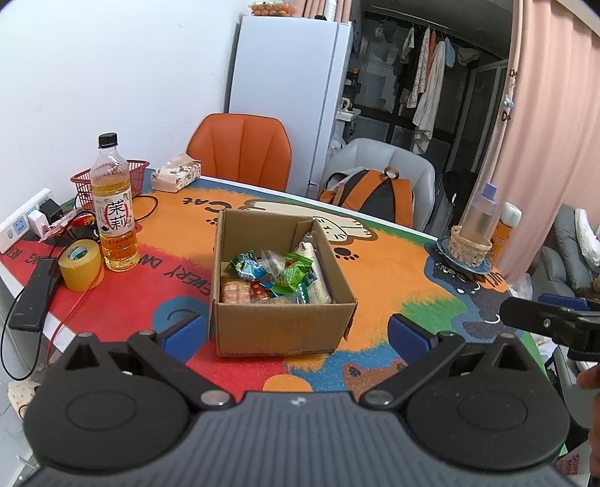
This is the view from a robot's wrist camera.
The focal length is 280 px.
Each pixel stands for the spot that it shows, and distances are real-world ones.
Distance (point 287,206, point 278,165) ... 0.6 m
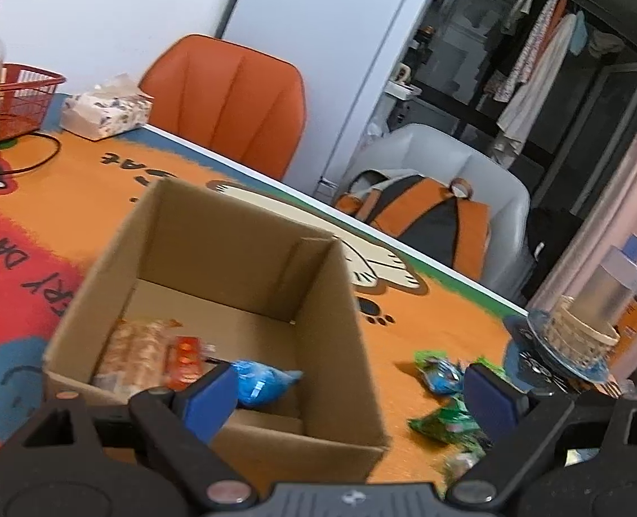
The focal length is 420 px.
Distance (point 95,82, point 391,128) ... 1.7 m
